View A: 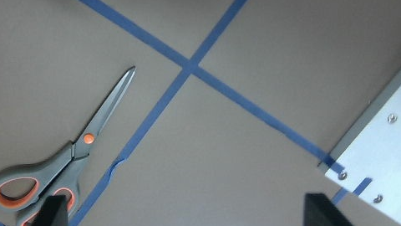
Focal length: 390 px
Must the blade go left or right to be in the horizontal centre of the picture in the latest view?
Right
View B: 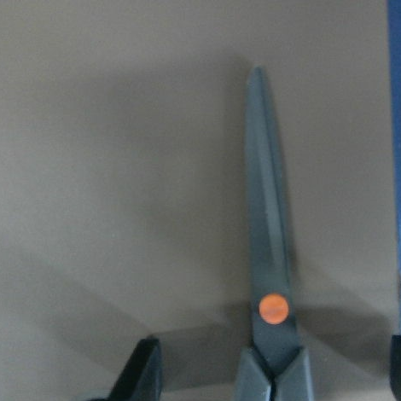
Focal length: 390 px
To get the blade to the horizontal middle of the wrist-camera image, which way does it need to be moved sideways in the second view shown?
Left
